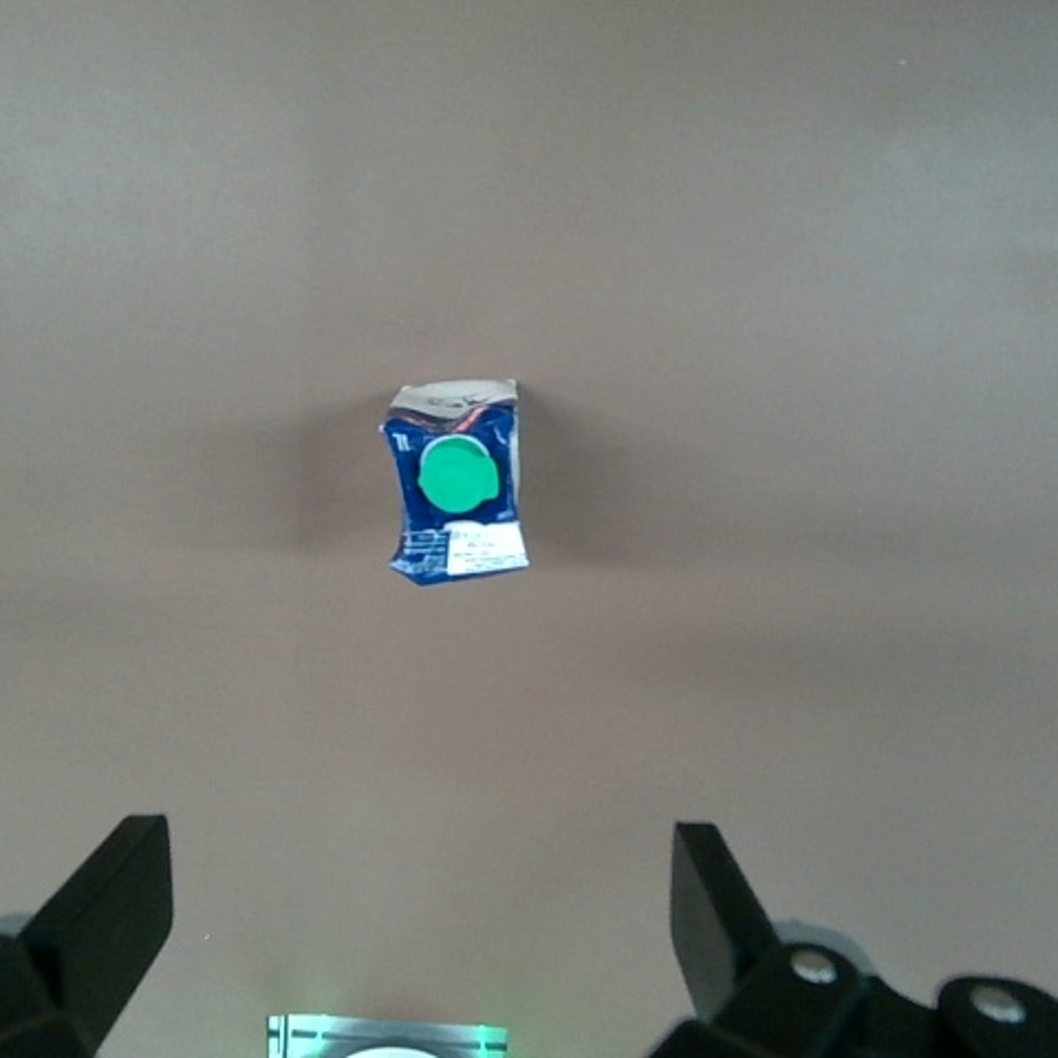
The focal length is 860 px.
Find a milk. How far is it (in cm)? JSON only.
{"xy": [455, 486], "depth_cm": 37.5}
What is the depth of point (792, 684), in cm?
61.0
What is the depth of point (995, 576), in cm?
58.9
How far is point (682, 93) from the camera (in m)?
0.511
